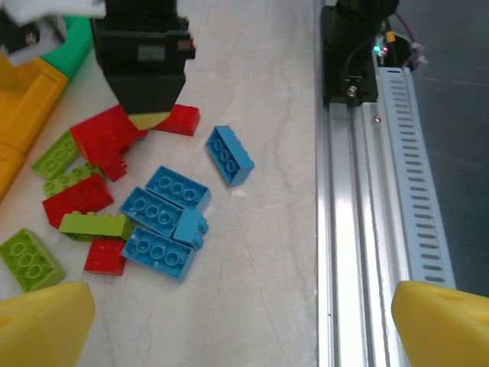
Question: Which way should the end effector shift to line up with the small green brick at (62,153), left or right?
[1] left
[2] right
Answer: [1] left

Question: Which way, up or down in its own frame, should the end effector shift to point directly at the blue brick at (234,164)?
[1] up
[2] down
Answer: [2] down

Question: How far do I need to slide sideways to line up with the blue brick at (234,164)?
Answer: Left by 0.6 cm.

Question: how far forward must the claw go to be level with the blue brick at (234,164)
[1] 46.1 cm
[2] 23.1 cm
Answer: [2] 23.1 cm

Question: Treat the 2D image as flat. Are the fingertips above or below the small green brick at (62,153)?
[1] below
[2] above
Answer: [1] below

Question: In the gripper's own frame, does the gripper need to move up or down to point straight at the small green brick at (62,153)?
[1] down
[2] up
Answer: [1] down

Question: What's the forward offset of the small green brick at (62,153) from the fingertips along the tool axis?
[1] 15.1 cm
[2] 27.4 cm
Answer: [2] 27.4 cm

